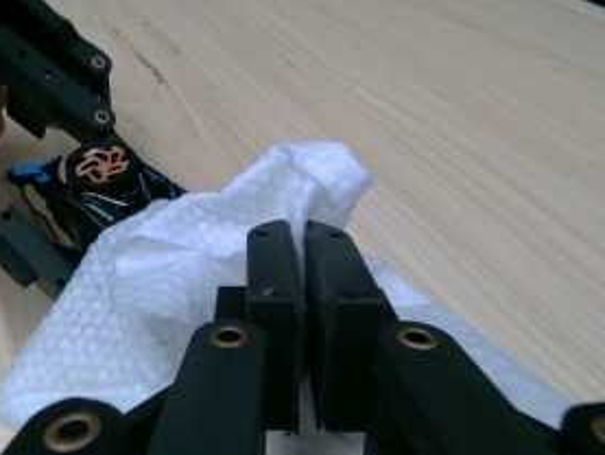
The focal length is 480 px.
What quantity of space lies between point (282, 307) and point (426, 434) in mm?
27

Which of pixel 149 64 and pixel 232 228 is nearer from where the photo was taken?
pixel 232 228

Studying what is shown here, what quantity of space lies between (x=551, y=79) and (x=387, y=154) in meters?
0.14

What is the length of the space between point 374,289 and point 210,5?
36.0 centimetres

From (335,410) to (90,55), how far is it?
0.15m

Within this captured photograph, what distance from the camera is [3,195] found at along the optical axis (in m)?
0.22

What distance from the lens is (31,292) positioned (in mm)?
185

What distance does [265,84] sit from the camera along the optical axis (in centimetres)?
29.8

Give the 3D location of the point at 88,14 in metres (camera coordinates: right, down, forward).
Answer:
(-0.168, -0.168, 0.354)

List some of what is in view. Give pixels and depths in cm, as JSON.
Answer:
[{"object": "car", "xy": [101, 169], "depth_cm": 16.1}, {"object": "crumpled white wipe", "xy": [145, 292], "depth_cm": 10.1}]

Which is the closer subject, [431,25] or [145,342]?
[145,342]

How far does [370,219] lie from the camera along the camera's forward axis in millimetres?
226

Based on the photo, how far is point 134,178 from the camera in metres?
0.17

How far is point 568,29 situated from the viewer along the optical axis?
0.37 meters

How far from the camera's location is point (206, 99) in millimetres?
284

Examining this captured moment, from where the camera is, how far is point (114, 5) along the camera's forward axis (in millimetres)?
365

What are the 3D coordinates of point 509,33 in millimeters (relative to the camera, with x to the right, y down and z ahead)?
(147, -139, 359)

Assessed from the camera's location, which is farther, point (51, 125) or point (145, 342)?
point (51, 125)
